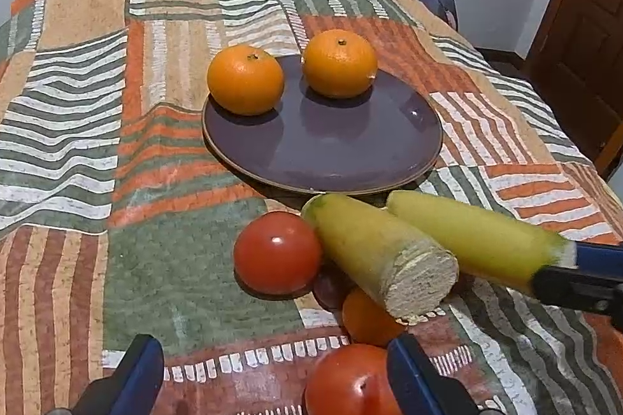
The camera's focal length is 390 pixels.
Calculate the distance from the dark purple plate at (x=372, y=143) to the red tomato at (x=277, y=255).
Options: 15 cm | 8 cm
15 cm
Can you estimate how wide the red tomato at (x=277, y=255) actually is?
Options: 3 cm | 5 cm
5 cm
